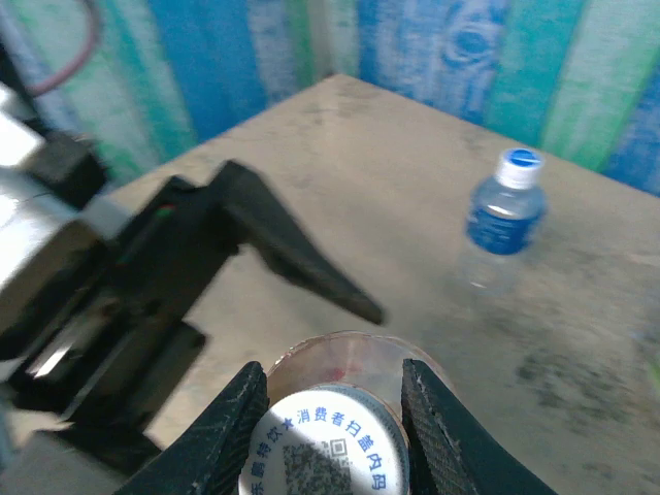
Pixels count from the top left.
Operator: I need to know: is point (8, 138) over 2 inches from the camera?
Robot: yes
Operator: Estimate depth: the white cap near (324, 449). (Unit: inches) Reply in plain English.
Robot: Seen from the camera, the white cap near (324, 449) lies at a depth of 2.7 inches.
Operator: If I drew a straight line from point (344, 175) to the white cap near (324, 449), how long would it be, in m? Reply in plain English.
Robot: Point (344, 175) and the white cap near (324, 449) sit about 0.540 meters from each other.
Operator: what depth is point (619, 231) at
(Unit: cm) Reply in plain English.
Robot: Seen from the camera, point (619, 231) lies at a depth of 47.1 centimeters.
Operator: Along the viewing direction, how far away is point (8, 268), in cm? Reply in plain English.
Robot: The z-distance from the camera to point (8, 268) is 8.6 centimeters.
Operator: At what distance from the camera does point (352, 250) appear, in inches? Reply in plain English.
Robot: Point (352, 250) is at a depth of 19.4 inches.
